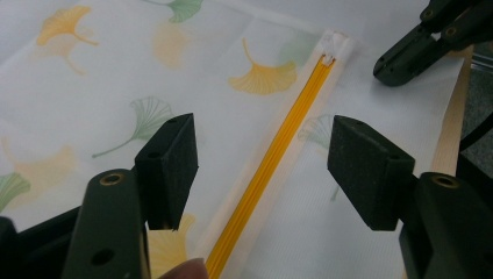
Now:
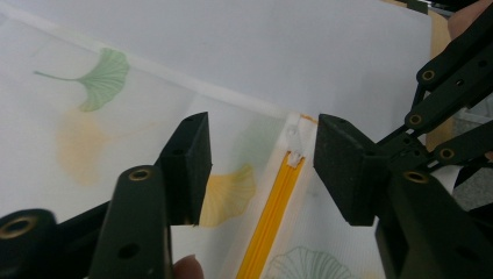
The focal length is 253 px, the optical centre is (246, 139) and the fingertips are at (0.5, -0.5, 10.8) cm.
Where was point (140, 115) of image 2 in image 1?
[211, 28]
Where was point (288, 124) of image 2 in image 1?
[325, 35]
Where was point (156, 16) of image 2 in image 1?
out of view
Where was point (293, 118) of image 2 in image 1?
[329, 32]
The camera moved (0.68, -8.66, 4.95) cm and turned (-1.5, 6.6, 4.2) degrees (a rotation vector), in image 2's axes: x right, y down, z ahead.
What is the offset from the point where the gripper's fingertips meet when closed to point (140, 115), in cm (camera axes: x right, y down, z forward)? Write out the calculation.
In image 1: (211, 28)
Lens distortion: small
With the camera's turn undone = (211, 28) rotated by (1.5, -6.6, -4.2) degrees = (171, 21)
Disparity in y = 21 − 115 = -94 px
Pixels from centre = 21 − 139 = -118 px
Depth = (focal length × move down − pixels from centre × move ahead) / disparity = (253 × (-8.66) − (-118) × 4.95) / (-94) = (-2190.98 − (-584.1)) / (-94) = -1606.88 / (-94) = 17.1 cm
Right of the camera = (x − centre x) × depth / focal length = (140 − 246) × 17.1 / 253 = -7.2 cm
Down from the camera = (y − centre y) × depth / focal length = (115 − 139) × 17.1 / 253 = -1.6 cm
From the fingertips = (right, down, depth) − fingertips = (-7.2, -1.6, 17.1) − (0.5, -0.5, 10.8) = (-7.7, -1.1, 6.3) cm
Between the fingers? no
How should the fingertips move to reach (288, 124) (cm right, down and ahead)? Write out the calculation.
In image 1: (325, 35)
Lens distortion: small
With the camera's turn undone = (325, 35) rotated by (1.5, -6.6, -4.2) degrees = (287, 26)
Disparity in y = 26 − 124 = -98 px
Pixels from centre = 26 − 139 = -113 px
Depth = (focal length × move down − pixels from centre × move ahead) / disparity = (253 × (-8.66) − (-113) × 4.95) / (-98) = (-2190.98 − (-559.35)) / (-98) = -1631.63 / (-98) = 16.6 cm
Right of the camera = (x − centre x) × depth / focal length = (288 − 246) × 16.6 / 253 = 2.8 cm
Down from the camera = (y − centre y) × depth / focal length = (124 − 139) × 16.6 / 253 = -1.0 cm
From the fingertips = (right, down, depth) − fingertips = (2.8, -1.0, 16.6) − (0.5, -0.5, 10.8) = (2.3, -0.5, 5.8) cm
Between the fingers? no
